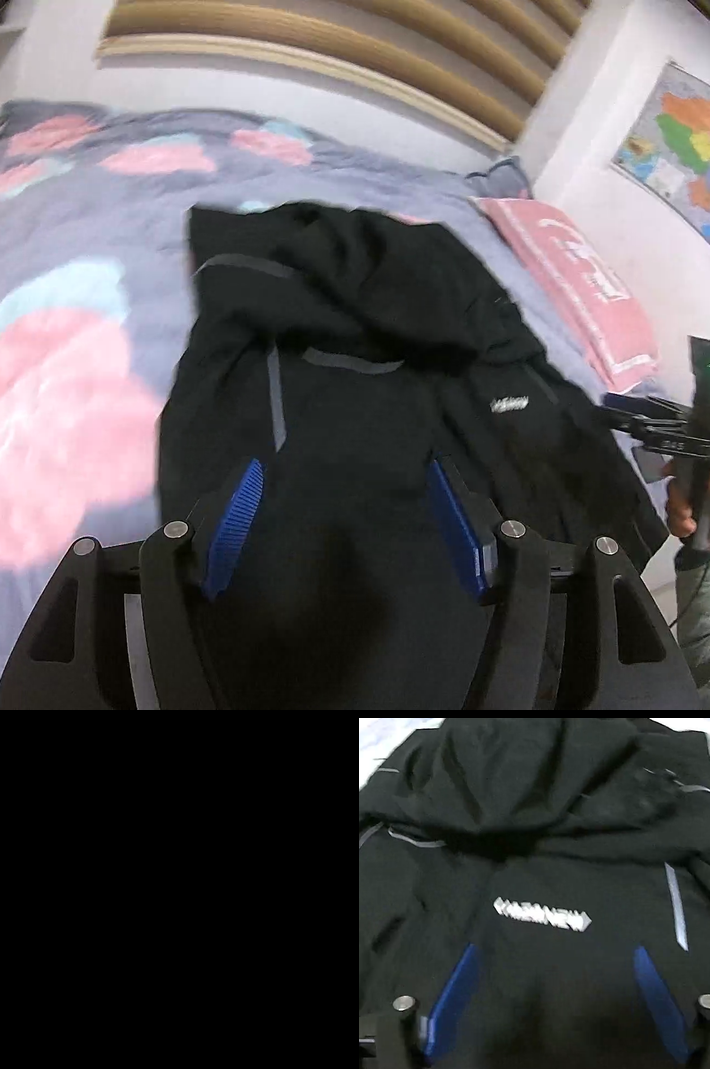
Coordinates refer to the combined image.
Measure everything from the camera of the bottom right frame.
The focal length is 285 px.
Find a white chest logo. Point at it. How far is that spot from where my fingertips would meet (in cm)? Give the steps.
Where the fingertips would meet: pixel (560, 952), depth: about 12.9 cm
White chest logo: pixel (543, 919), depth: about 21.7 cm
Forward = object depth - fingertip depth = 21.7 - 12.9 = 8.8 cm
Right of the fingertips: about -1.2 cm
Down from the fingertips: about -0.1 cm
Total distance = sqrt(forward^2 + right^2 + down^2) = sqrt(8.8^2 + (-1.2)^2 + (-0.1)^2) = 8.9 cm
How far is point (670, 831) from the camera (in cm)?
23.8
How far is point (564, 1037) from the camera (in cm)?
16.5
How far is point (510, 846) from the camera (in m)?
0.25
